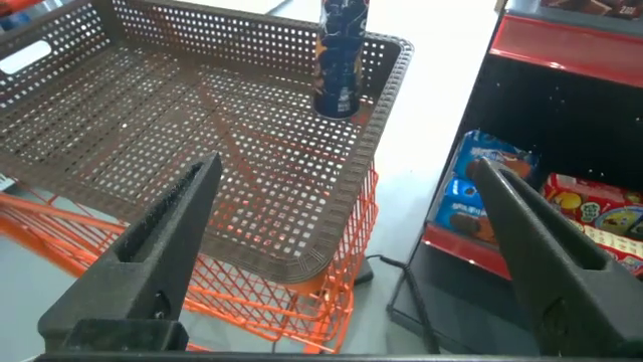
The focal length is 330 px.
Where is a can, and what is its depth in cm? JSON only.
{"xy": [329, 94], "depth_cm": 39.8}
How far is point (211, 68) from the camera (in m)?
0.531
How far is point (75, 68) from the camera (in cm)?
52.8
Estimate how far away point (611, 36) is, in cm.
30.3
